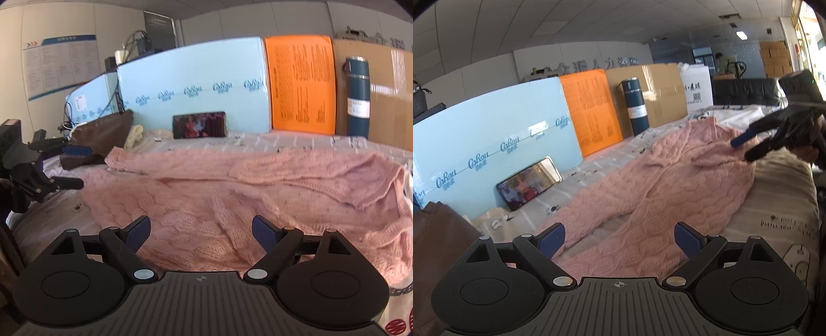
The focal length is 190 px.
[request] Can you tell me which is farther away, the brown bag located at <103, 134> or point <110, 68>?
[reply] Point <110, 68>.
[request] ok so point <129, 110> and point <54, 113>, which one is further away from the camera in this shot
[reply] Point <54, 113>.
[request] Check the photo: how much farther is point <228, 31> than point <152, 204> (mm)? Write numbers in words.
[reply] Three thousand seven millimetres.
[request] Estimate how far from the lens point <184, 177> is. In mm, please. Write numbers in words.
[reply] Three hundred two millimetres.
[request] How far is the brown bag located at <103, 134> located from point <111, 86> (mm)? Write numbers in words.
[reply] Two hundred fifty-one millimetres.
